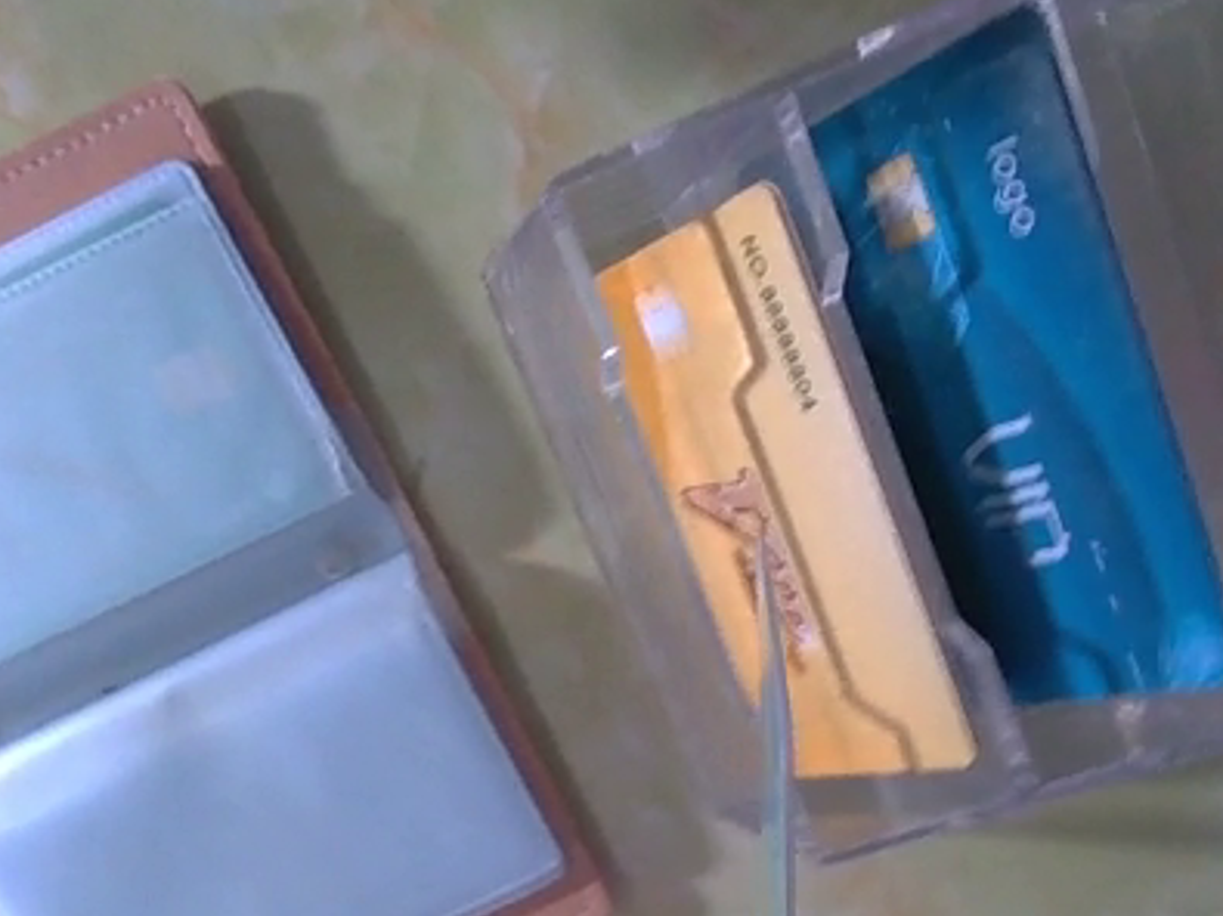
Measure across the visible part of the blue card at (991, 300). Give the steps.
Real size ~ 9.0 cm
Endpoints: (918, 61), (1113, 694)
Size in the image = sqrt((1113 - 918)**2 + (694 - 61)**2) = 662 px
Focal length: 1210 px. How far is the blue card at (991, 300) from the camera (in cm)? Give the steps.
Distance from the camera = focal length * real size / size in the image = 1210 * 9.0 / 662 = 16.5 cm
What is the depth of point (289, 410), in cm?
19.4
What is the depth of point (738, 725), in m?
0.218
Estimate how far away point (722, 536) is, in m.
0.188
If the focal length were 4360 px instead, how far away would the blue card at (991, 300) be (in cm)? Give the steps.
Distance from the camera = focal length * real size / size in the image = 4360 * 9.0 / 662 = 59.3 cm
